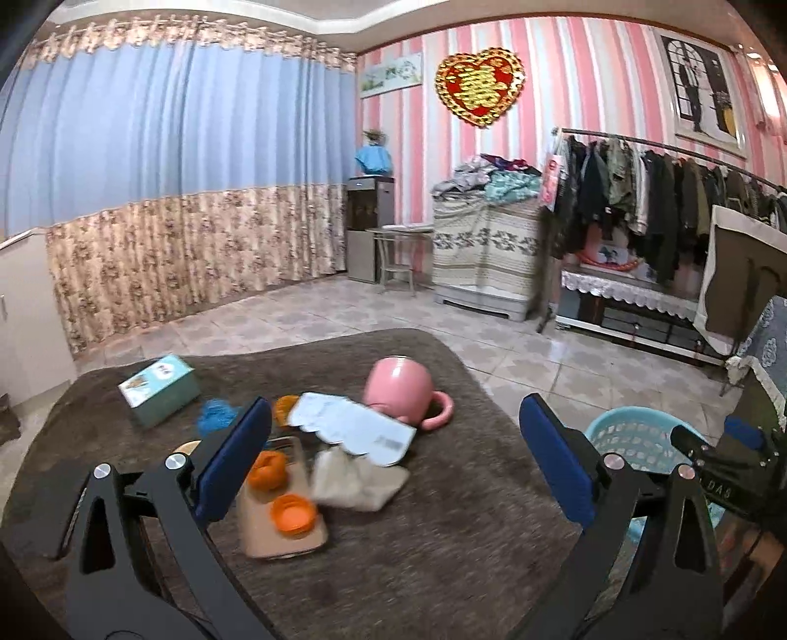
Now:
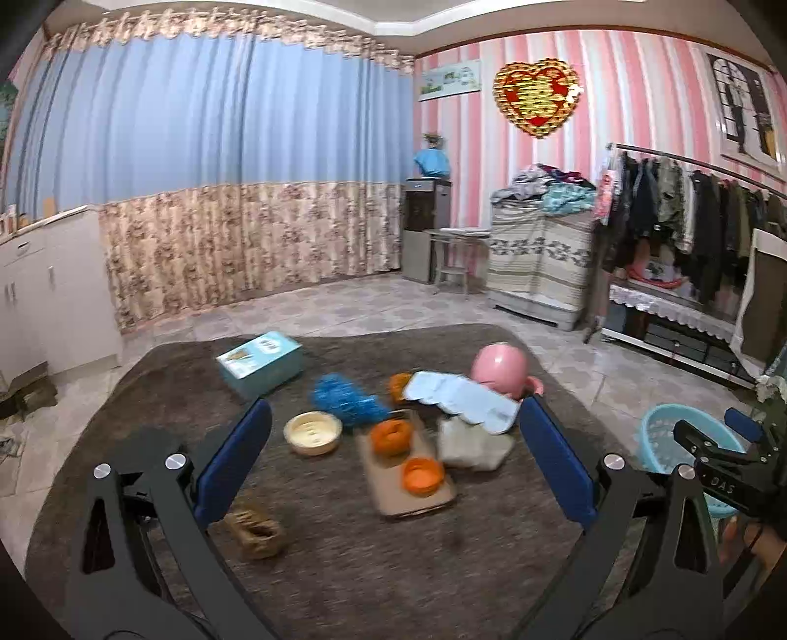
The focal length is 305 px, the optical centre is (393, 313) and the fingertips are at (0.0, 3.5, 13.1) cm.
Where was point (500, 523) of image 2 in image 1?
[381, 574]
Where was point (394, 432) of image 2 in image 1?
[265, 465]
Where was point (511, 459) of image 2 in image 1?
[404, 495]
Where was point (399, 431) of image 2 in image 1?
[270, 464]
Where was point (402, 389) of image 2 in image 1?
[287, 414]
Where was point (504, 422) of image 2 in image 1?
[394, 452]
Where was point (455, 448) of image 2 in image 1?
[328, 485]
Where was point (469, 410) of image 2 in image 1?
[350, 439]
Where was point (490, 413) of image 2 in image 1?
[377, 442]
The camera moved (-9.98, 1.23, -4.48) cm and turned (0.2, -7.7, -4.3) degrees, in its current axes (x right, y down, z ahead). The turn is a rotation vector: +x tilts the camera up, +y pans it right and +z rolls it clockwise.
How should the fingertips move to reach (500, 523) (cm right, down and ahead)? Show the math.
Match in image 1: (381, 574)
Lens distortion: too large to triangulate
Depth ≈ 21.7 cm
Right of the camera ≈ 9.8 cm
Down from the camera ≈ 19.1 cm
From the fingertips = (right, down, depth) − fingertips = (9.8, 19.1, 21.7) − (0.0, 3.5, 13.1) = (9.8, 15.6, 8.6) cm
Between the fingers? no
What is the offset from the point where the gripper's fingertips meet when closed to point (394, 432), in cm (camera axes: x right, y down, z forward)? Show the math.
Match in image 1: (265, 465)
Lens distortion: too large to triangulate
Depth ≈ 30.5 cm
Right of the camera ≈ 0.1 cm
Down from the camera ≈ 12.5 cm
From the fingertips = (right, down, depth) − fingertips = (0.1, 12.5, 30.5) − (0.0, 3.5, 13.1) = (0.1, 9.0, 17.4) cm
Between the fingers? no
